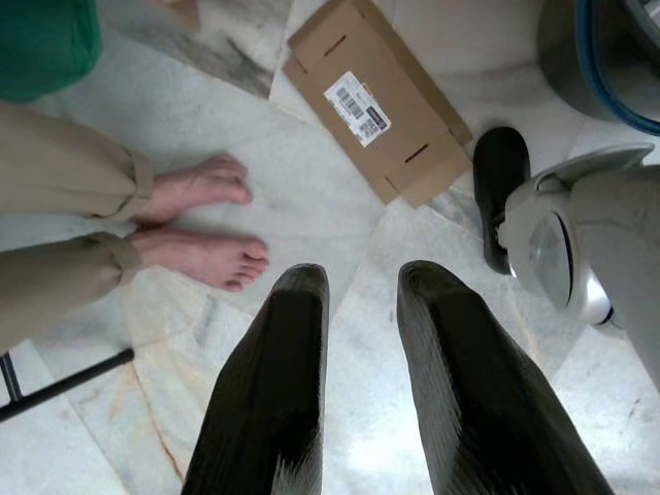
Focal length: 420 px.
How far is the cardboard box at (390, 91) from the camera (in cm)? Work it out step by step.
Real size ≈ 15.2 cm
Opposite edges: (333, 136), (422, 67)
Size in pixels = sqrt((422 - 333)^2 + (136 - 67)^2) = 113 px
Depth = focal length * real size / size in pixels = 420 * 15.2 / 113 = 56.5 cm
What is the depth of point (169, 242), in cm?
64.0
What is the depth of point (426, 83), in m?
0.558
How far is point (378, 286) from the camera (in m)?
0.644
